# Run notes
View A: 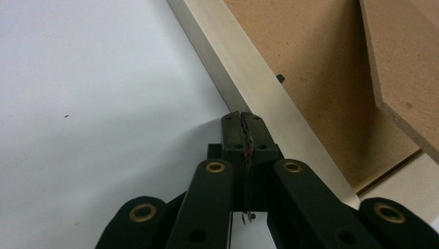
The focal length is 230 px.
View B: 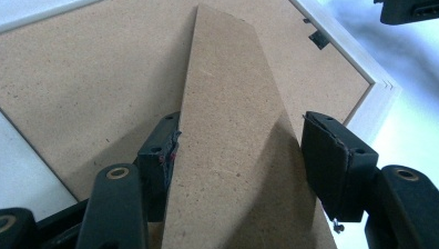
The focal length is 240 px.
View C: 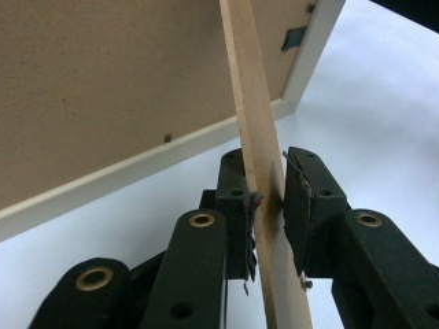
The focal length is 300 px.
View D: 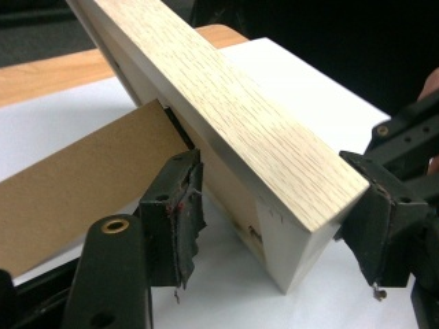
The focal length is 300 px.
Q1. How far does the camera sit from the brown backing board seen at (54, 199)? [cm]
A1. 18 centimeters

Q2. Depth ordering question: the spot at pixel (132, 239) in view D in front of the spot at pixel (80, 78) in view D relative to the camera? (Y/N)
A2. Y

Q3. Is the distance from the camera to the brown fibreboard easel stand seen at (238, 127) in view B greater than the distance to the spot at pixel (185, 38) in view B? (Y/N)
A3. N

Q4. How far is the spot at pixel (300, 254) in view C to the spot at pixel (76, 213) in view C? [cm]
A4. 16 centimeters

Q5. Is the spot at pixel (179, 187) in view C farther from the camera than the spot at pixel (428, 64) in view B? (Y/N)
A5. N

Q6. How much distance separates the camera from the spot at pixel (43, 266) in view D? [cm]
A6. 22 centimeters

